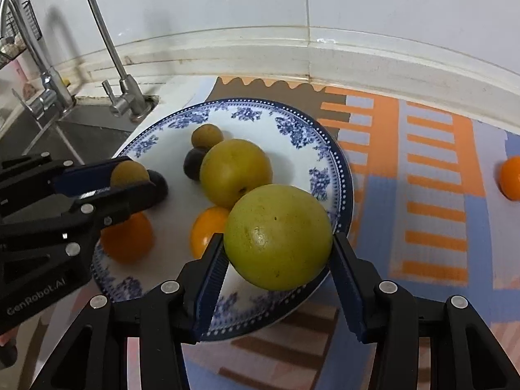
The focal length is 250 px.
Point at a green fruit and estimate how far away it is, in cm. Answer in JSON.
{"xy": [278, 231], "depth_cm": 8.9}
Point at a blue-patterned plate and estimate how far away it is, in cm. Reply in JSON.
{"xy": [307, 160], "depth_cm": 19.3}
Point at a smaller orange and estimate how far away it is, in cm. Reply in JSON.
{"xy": [211, 220], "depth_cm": 14.3}
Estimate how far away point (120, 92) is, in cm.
35.0
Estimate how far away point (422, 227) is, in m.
0.155
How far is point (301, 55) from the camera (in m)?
0.268
